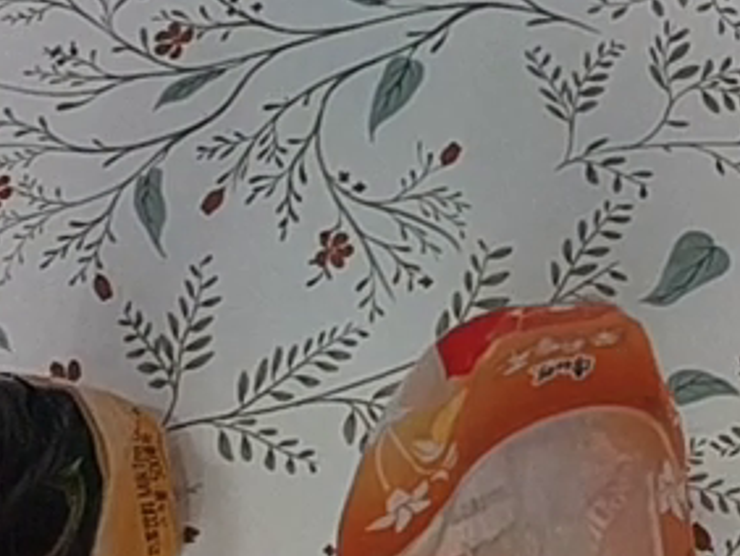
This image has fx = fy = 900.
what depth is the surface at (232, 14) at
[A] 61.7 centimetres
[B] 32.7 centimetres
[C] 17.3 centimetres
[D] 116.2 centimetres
B
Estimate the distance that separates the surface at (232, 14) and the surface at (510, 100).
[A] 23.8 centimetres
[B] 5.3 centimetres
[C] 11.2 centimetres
C
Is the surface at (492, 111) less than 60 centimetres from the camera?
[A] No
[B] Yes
B
